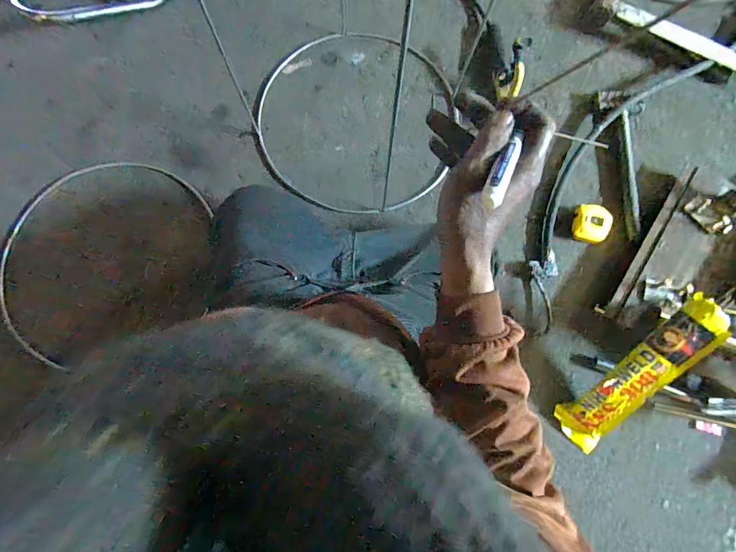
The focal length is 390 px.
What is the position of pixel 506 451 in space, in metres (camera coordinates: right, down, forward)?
(0.111, 0.141, 0.313)

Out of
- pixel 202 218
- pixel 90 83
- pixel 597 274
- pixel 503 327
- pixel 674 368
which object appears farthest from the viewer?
pixel 90 83

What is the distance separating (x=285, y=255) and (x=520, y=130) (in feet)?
1.164

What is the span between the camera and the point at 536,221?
80.5 centimetres

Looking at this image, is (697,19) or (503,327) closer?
(503,327)

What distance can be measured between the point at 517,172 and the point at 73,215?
0.878 metres

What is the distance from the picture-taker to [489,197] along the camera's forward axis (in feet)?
0.918

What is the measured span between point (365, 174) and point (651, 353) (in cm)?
60.7

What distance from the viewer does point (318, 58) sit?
2.857 ft

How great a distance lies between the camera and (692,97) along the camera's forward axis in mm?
837

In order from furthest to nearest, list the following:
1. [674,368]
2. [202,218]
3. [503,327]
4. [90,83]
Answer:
[90,83]
[202,218]
[674,368]
[503,327]

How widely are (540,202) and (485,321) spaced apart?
1.908ft

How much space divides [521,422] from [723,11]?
111.3 centimetres

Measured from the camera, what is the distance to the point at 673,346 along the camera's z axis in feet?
2.052

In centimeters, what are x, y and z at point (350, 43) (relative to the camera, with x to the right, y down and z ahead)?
(-3.8, -51.4, 88.3)

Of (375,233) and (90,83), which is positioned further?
(90,83)

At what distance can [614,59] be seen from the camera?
84.6cm

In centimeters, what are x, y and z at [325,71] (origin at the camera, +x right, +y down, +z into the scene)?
(-9.1, -44.5, 86.6)

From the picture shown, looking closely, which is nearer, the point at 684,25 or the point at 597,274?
the point at 597,274

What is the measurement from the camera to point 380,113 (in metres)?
0.838

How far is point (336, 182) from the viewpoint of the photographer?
2.702 feet

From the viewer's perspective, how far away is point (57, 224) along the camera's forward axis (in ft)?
2.616

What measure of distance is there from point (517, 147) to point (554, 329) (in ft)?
1.841
